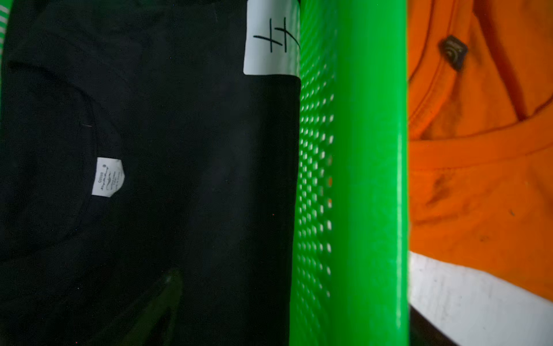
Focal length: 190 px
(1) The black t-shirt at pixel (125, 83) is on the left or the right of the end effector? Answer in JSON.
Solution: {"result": "left"}
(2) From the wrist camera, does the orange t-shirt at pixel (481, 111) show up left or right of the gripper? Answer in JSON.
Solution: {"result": "right"}
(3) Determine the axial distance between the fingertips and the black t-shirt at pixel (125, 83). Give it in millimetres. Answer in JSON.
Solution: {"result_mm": 108}
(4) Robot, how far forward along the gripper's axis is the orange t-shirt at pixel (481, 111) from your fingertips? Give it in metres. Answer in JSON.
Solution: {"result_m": 0.060}
